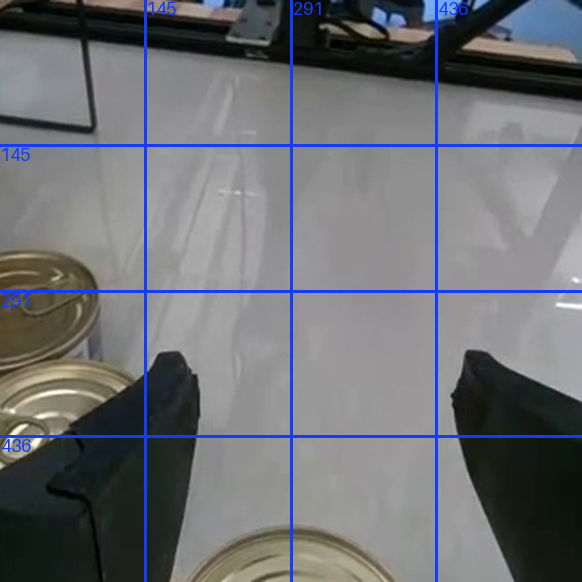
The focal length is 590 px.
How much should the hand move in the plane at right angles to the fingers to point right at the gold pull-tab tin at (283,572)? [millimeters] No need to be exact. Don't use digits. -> six millimetres left, then one hundred eight millimetres down
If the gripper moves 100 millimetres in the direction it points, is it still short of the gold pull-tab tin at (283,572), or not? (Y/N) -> N
